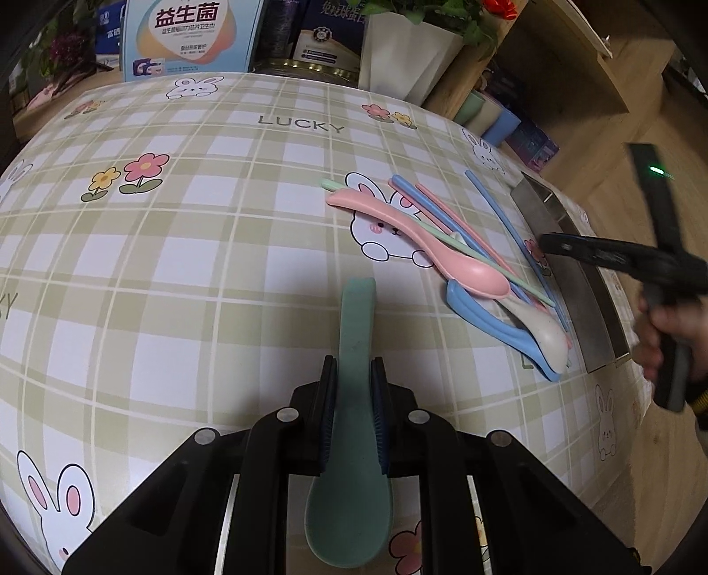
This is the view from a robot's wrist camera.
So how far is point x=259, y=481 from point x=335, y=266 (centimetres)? About 12.8 centimetres apart.
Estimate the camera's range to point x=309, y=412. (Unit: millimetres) I'd estimate 82 millimetres.
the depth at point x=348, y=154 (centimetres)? Around 23.2 centimetres.
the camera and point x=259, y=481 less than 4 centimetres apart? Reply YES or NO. NO
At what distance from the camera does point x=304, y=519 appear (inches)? Maybe 3.6 inches.
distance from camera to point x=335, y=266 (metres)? About 0.163 metres from the camera.
